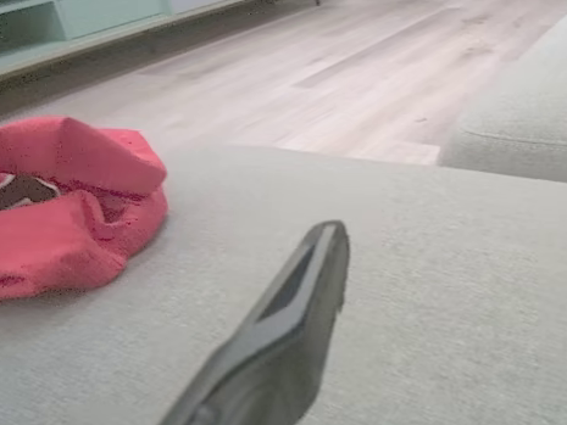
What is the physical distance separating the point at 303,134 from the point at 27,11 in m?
1.24

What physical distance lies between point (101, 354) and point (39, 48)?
85.03 inches

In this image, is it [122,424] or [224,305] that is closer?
[122,424]

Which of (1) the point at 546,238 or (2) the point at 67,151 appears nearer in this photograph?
(1) the point at 546,238

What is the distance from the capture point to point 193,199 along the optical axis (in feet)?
1.75

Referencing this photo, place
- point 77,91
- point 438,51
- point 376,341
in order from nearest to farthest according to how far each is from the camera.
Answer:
point 376,341, point 438,51, point 77,91

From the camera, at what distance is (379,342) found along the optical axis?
12.32 inches

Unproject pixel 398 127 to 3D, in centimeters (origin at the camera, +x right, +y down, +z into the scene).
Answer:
(29.5, -22.6, 157.0)

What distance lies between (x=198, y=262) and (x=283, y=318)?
34.9 centimetres

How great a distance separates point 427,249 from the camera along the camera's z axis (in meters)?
0.38

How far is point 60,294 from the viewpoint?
44.0 centimetres

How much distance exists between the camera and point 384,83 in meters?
1.91

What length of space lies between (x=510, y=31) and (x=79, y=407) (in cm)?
231.4

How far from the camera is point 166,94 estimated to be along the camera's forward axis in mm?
2195

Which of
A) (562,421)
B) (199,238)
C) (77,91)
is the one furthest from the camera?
(77,91)

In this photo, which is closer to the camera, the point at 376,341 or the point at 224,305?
the point at 376,341

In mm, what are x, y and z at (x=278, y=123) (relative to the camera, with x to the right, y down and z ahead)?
(-10, -252, 1760)

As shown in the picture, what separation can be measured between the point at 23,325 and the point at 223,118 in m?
1.50

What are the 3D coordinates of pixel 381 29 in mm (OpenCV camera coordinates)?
(409, -793, 2570)

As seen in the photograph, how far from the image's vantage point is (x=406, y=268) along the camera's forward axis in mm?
364

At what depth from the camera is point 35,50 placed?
2.29 metres

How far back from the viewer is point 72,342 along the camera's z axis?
15.34 inches

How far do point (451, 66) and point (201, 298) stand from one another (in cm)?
176.8
